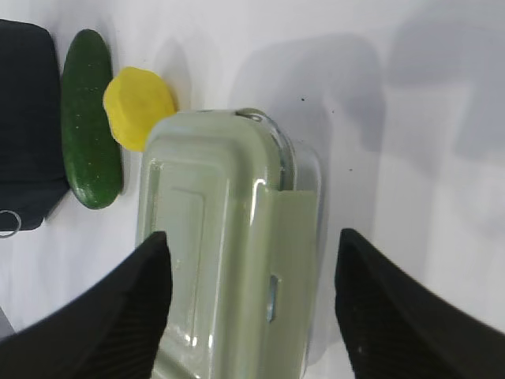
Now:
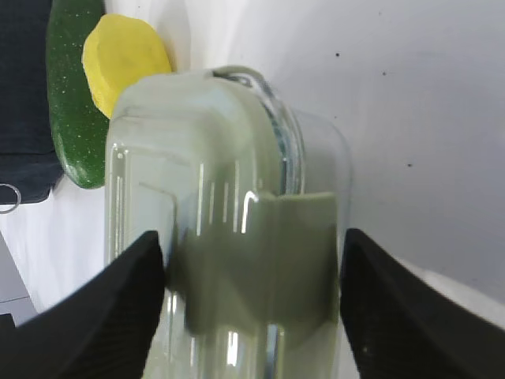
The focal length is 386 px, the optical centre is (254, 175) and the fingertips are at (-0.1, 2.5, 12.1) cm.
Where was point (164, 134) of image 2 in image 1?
[195, 151]
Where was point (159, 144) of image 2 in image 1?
[191, 158]
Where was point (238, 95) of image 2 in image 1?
[254, 127]
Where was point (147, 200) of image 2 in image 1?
[178, 199]
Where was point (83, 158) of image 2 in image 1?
[92, 182]
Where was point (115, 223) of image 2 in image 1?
[151, 218]
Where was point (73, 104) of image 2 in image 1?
[85, 137]
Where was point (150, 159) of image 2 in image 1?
[182, 170]
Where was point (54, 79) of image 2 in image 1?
[69, 117]
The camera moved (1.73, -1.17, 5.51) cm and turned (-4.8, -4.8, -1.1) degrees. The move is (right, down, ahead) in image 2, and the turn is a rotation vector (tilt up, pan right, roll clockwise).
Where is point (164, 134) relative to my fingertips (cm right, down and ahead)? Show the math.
In image 1: (195, 151)
Lens distortion: small
Without the rotation = (195, 151) rotated by (4.8, 4.8, 1.1) degrees = (228, 118)
Shift in x = 228 - 164 = 64 px
Pixels from centre = 228 - 254 = -26 px
Depth = (focal length * move right - pixels from centre * move ahead) / shift = (386 * 1.73 - (-26) * 5.51) / 64 = (667.78 - (-143.26)) / 64 = 811.04 / 64 = 12.7 cm
Right of the camera = (x - centre x) * depth / focal length = (164 - 254) * 12.7 / 386 = -3.0 cm
Down from the camera = (y - centre y) * depth / focal length = (134 - 175) * 12.7 / 386 = -1.3 cm
Offset = (right, down, depth) - fingertips = (-3.0, -1.3, 12.7) - (-0.1, 2.5, 12.1) = (-2.9, -3.8, 0.6) cm
Between the fingers? no
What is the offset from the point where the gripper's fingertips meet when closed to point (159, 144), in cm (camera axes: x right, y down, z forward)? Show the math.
In image 1: (191, 158)
Lens distortion: small
Without the rotation = (191, 158) rotated by (4.8, 4.8, 1.1) degrees = (224, 125)
Shift in x = 224 - 159 = 65 px
Pixels from centre = 224 - 254 = -30 px
Depth = (focal length * move right - pixels from centre * move ahead) / shift = (386 * 1.73 - (-30) * 5.51) / 65 = (667.78 - (-165.3)) / 65 = 833.08 / 65 = 12.8 cm
Right of the camera = (x - centre x) * depth / focal length = (159 - 254) * 12.8 / 386 = -3.2 cm
Down from the camera = (y - centre y) * depth / focal length = (144 - 175) * 12.8 / 386 = -1.0 cm
Offset = (right, down, depth) - fingertips = (-3.2, -1.0, 12.8) - (-0.1, 2.5, 12.1) = (-3.1, -3.5, 0.7) cm
Between the fingers? no
